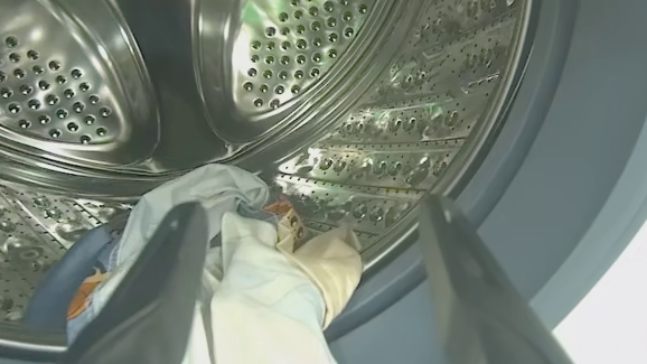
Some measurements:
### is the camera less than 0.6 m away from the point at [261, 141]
Yes.

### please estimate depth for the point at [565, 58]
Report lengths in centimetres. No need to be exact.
17 cm.

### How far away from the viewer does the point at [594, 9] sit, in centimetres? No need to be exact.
15 cm.

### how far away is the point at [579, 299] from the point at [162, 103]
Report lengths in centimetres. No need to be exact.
35 cm.

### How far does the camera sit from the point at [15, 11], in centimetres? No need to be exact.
38 cm.

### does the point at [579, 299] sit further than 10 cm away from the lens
Yes.

